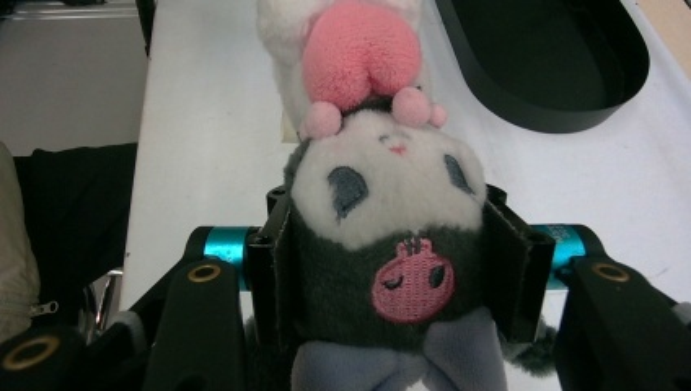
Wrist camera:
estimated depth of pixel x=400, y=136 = 7.0 cm
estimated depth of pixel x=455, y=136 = 30.5 cm
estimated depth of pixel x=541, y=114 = 28.5 cm
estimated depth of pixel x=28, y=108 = 108.2 cm
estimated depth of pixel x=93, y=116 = 106.7 cm
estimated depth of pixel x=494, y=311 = 7.1 cm
